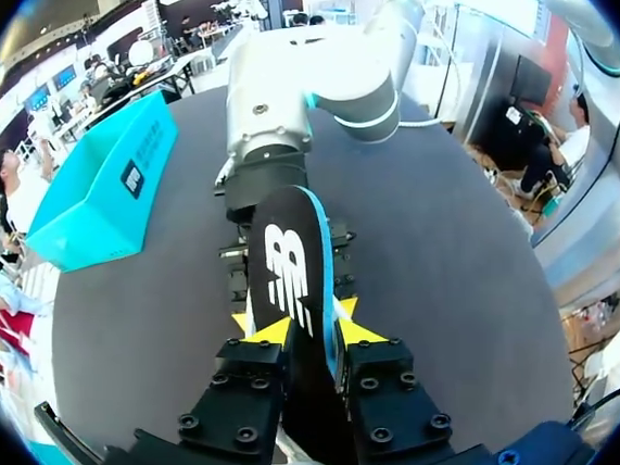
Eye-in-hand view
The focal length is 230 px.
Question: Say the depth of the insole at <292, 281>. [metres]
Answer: 0.123 m

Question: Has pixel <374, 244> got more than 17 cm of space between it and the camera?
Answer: yes

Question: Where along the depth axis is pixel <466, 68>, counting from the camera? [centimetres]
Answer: 130.2 cm

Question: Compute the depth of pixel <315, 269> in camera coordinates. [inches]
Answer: 4.5 in

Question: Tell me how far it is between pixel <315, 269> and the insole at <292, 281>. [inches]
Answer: 0.7 in

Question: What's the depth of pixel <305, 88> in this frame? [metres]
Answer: 0.237 m

